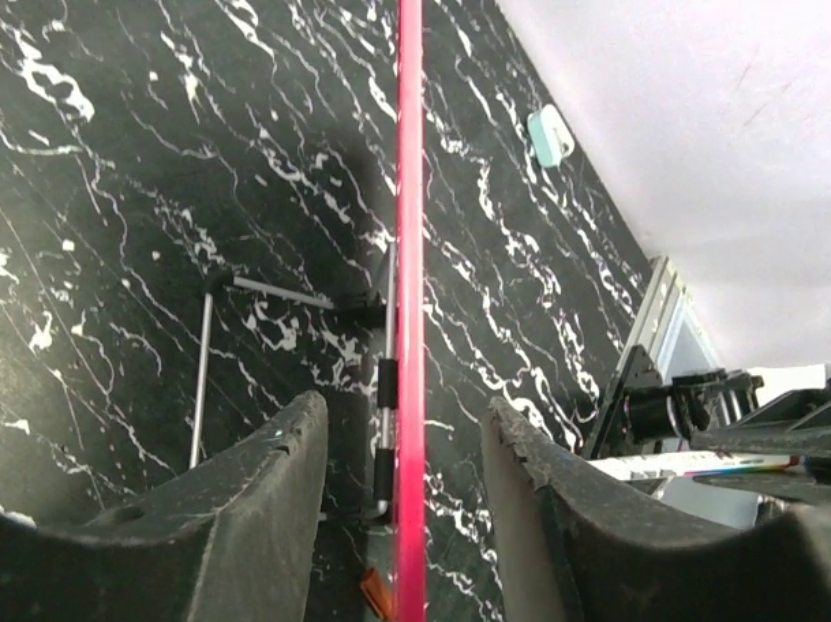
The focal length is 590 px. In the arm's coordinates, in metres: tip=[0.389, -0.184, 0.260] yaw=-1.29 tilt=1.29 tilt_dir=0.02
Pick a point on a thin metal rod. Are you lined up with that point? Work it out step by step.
Thin metal rod: at (206, 314)
Going straight down, the gripper lands at: (106, 465)
Offset right in the image ≈ 0.042 m
Offset up in the image ≈ 0.096 m
Image right, in the arm's axes = (cos(yaw), sin(yaw)) = (cos(-1.29), sin(-1.29)) = (0.277, -0.961)
Image up, in the arm's axes = (-sin(yaw), cos(yaw)) = (0.961, 0.277)
Move = offset right × image right + offset up × image up = 0.042 × (0.277, -0.961) + 0.096 × (0.961, 0.277) = (0.104, -0.014) m
Goal = tip + move = (0.389, -0.184) + (0.104, -0.014) = (0.493, -0.198) m
Distance to move = √(0.104² + (-0.014)²) = 0.105 m
Lined up (within 0.02 m)? 0.105 ≥ 0.02, so no
